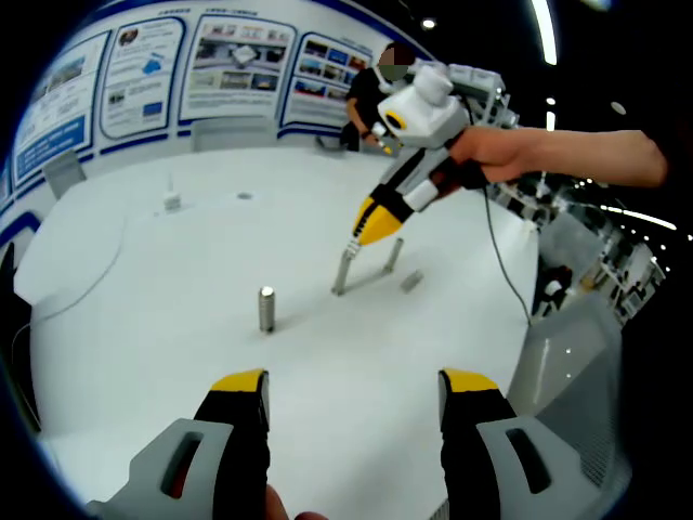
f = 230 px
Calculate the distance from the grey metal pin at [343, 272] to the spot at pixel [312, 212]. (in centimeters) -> 24.2
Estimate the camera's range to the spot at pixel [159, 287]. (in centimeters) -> 21.9
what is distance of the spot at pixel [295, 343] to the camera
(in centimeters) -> 22.4
